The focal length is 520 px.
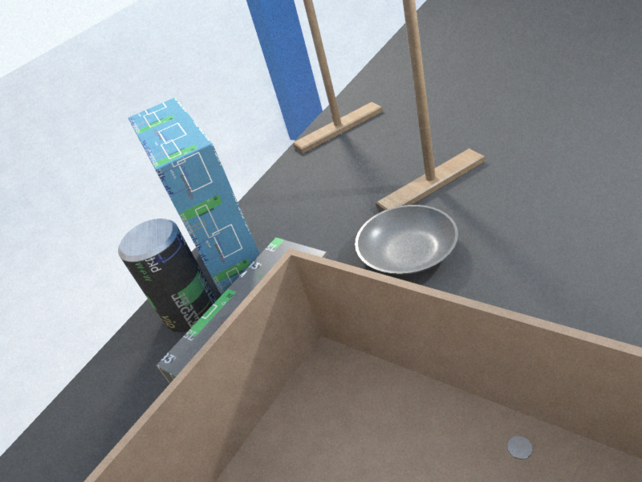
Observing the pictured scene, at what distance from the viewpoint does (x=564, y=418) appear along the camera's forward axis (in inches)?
15.91

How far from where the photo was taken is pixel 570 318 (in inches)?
19.37

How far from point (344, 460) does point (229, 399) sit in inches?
4.30

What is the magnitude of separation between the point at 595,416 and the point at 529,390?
0.048m

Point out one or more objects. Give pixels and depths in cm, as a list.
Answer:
- can (167, 273): 54.0 cm
- box (197, 189): 49.5 cm
- bowl (406, 239): 62.2 cm
- coin (519, 447): 41.0 cm

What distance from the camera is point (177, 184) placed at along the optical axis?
1.584ft

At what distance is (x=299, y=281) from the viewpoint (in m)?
0.490

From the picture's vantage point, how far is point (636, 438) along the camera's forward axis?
37.2cm

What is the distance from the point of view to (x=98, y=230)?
2.204 meters

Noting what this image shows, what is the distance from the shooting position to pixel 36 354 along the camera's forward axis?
5.622ft

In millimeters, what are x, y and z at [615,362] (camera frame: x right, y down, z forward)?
(189, 78, 335)

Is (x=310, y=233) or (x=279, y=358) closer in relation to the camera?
(x=279, y=358)

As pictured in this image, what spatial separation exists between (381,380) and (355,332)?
0.050 meters

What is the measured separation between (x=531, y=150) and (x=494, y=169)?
2.42 inches

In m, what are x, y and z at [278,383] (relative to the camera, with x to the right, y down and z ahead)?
(-0.040, 0.136, 0.498)

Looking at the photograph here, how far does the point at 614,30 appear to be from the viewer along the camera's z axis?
0.901m

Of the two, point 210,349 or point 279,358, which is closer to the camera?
point 210,349

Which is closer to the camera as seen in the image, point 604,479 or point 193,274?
point 604,479
